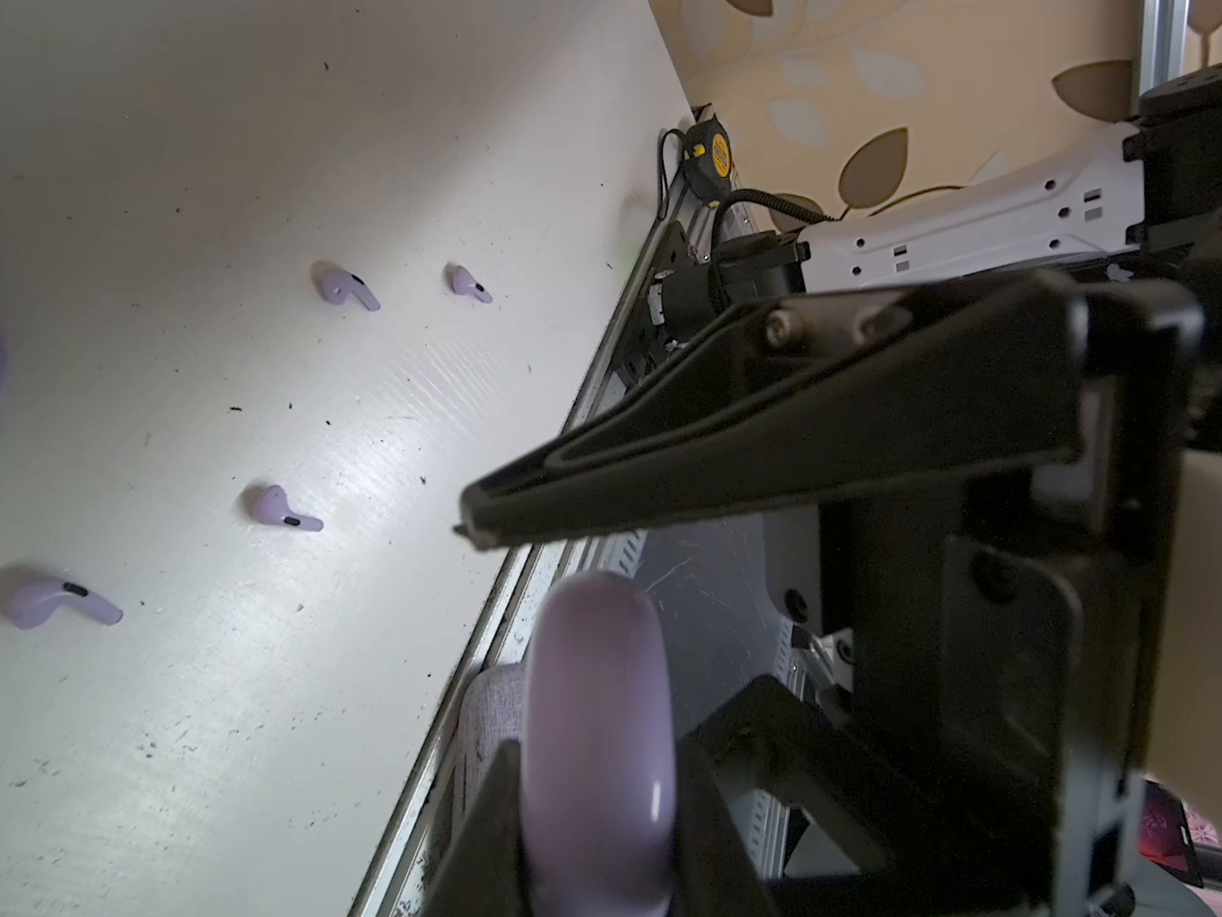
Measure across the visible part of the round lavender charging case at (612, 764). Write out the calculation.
Actual span ≈ 2.1 cm
Edges: (519, 769), (677, 762)
Apparent span = √((677 − 519)² + (769 − 762)²) = 158 px
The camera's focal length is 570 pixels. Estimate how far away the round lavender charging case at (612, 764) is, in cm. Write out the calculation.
Depth = focal length × actual span ÷ apparent span = 570 × 2.1 ÷ 158 = 7.6 cm
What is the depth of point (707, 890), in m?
0.065
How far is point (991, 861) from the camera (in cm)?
9.7
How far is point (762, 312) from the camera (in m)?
0.115
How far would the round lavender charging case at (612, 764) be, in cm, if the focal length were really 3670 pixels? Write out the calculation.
Depth = focal length × actual span ÷ apparent span = 3670 × 2.1 ÷ 158 = 48.8 cm
